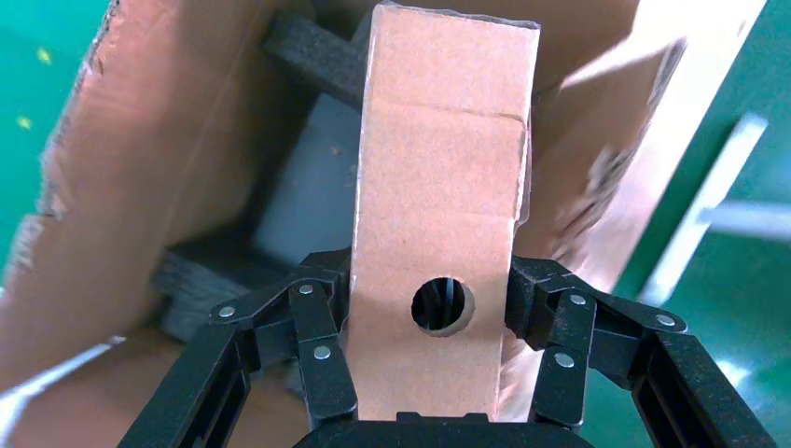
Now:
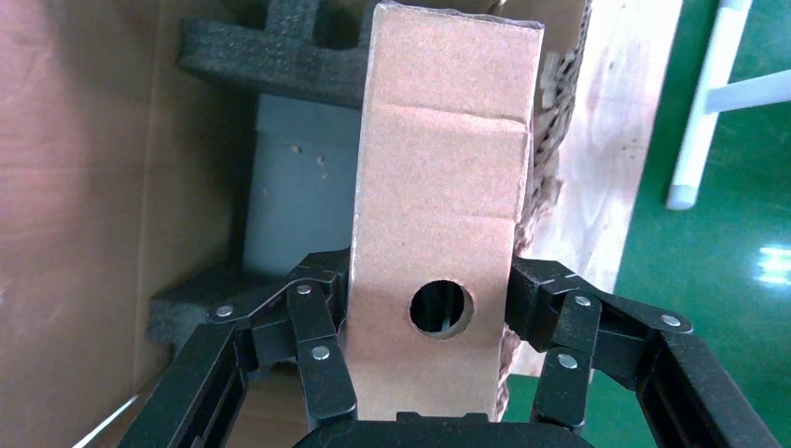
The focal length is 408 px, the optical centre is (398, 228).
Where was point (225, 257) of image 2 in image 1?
[236, 229]
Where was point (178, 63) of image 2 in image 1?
[261, 44]
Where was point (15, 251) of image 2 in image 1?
[85, 175]
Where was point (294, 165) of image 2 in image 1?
[328, 163]
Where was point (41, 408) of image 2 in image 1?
[50, 324]
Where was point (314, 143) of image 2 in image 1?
[354, 149]
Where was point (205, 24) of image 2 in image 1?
[297, 19]
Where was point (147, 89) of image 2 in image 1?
[231, 61]
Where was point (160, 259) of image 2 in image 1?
[185, 215]
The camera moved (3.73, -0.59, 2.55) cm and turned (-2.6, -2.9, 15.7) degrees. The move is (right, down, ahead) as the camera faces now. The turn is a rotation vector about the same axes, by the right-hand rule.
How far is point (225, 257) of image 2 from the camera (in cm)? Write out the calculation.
In image 1: (236, 229)
Lens distortion: small
Corrected for the turn = (236, 229) rotated by (2.6, 2.9, -15.7) degrees = (263, 251)
Disparity in x = 263 - 225 = 38 px
Pixels from centre = 263 - 398 = -135 px
Depth = (focal length * move right - pixels from centre * move ahead) / disparity = (408 * 3.73 - (-135) * 2.55) / 38 = (1521.84 - (-344.25)) / 38 = 1866.09 / 38 = 49.1 cm
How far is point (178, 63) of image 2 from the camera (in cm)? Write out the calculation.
In image 1: (261, 44)
Lens distortion: small
Corrected for the turn = (261, 44) rotated by (2.6, 2.9, -15.7) degrees = (234, 67)
Disparity in x = 234 - 178 = 56 px
Pixels from centre = 234 - 398 = -164 px
Depth = (focal length * move right - pixels from centre * move ahead) / disparity = (408 * 3.73 - (-164) * 2.55) / 56 = (1521.84 - (-418.2)) / 56 = 1940.04 / 56 = 34.6 cm
